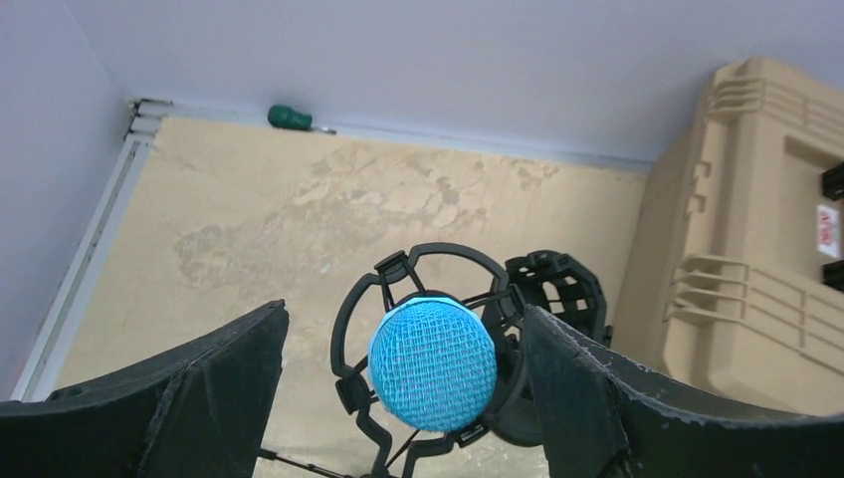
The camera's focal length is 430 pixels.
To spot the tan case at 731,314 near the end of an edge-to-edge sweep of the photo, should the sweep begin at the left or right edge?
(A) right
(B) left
(B) left
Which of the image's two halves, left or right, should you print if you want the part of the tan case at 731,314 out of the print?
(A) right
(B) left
(B) left
